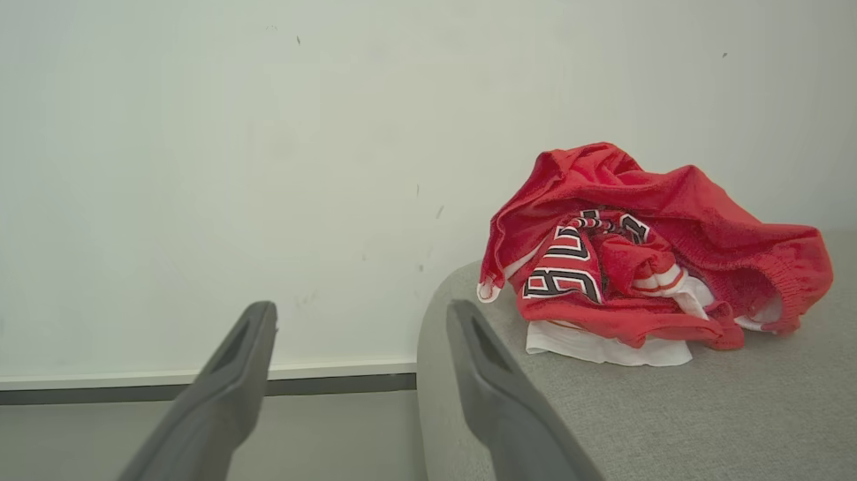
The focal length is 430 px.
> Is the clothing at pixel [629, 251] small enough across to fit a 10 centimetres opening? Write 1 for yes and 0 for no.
0
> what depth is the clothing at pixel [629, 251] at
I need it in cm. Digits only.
30.7
